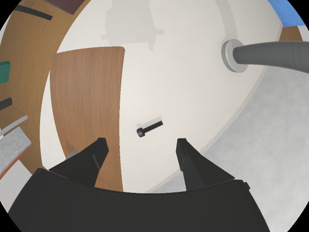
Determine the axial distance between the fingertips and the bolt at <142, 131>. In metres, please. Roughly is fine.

0.16 m

